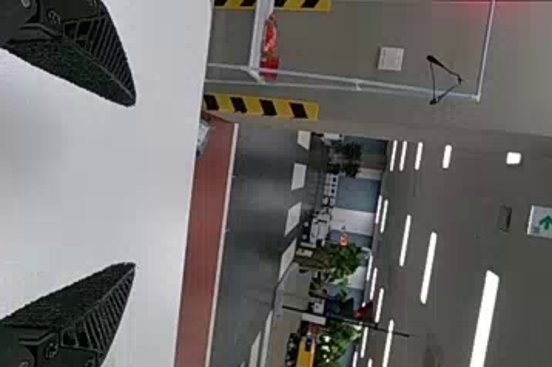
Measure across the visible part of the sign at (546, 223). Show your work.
Real size: about 20.7 cm
Opposite edges: (545, 236), (549, 209)
Size in pixels = sqrt((549 - 545)^2 + (236 - 209)^2) = 27 px
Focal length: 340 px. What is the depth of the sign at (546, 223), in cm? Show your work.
Depth = focal length * real size / size in pixels = 340 * 20.7 / 27 = 260.7 cm
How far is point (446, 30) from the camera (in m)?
1.760
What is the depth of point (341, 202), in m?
13.733
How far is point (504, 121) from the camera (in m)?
1.702
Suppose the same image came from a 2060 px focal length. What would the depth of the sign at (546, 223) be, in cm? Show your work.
Depth = focal length * real size / size in pixels = 2060 * 20.7 / 27 = 1579.3 cm
